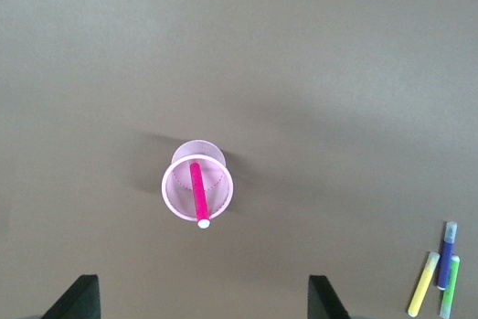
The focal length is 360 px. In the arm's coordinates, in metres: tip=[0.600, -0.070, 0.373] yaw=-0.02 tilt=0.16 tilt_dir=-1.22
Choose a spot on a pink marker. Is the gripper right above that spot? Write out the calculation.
Pink marker: pixel (202, 215)
Going straight down, the gripper lands at: (204, 157)
Error right in the image ≈ -0.006 m
Error up in the image ≈ -0.067 m
Image right, in the arm's axes = (cos(yaw), sin(yaw)) = (cos(-0.02), sin(-0.02)) = (1.000, -0.020)
Image up, in the arm's axes = (-sin(yaw), cos(yaw)) = (0.020, 1.000)
Move = error right × image right + error up × image up = -0.006 × (1.000, -0.020) + (-0.067) × (0.020, 1.000) = (-0.007, -0.067) m
New position = tip + move = (0.600, -0.070) + (-0.007, -0.067) = (0.593, -0.137) m
Length of the move = √((-0.007)² + (-0.067)²) = 0.067 m
Lined up (within 0.02 m)? 0.067 ≥ 0.02, so no
